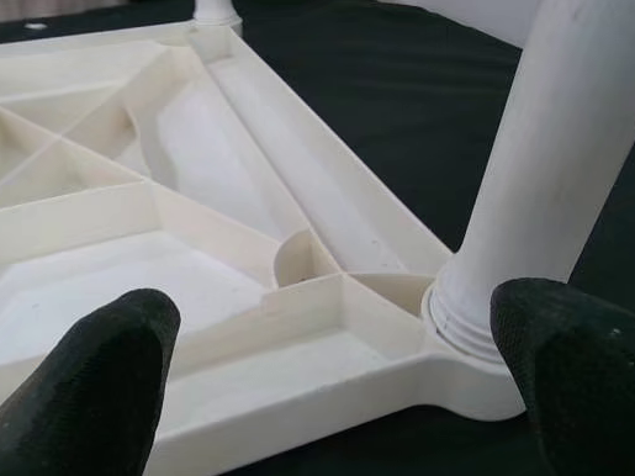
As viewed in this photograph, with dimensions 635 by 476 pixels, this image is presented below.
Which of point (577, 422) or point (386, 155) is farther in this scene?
point (386, 155)

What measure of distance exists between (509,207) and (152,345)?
11.8cm

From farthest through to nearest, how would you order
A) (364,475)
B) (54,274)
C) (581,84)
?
(54,274) → (364,475) → (581,84)

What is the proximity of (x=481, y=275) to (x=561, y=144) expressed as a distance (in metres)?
0.052

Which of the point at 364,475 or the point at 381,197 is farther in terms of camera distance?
the point at 381,197

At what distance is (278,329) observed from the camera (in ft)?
0.716

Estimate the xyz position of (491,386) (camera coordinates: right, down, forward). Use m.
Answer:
(0.065, 0.056, 0.187)

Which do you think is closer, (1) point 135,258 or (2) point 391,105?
(1) point 135,258

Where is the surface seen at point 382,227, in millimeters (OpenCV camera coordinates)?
(36, -5, 275)

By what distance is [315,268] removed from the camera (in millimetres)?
236

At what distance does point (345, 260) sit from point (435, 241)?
5.7 cm

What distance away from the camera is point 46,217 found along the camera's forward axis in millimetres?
266

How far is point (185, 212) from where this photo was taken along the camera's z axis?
0.271 m

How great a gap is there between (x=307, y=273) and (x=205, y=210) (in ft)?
0.217

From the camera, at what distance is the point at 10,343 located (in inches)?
8.91

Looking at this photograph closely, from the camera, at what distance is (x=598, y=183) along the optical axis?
0.490ft

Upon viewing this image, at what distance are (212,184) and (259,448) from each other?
19.4cm

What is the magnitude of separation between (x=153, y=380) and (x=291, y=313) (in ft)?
0.437

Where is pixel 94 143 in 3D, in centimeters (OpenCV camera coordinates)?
(-15.4, -6.5, 34.1)

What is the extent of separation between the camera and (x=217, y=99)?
0.407 m

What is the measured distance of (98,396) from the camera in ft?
0.217

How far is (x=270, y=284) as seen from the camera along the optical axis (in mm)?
242

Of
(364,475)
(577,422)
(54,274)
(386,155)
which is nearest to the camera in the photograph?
(577,422)
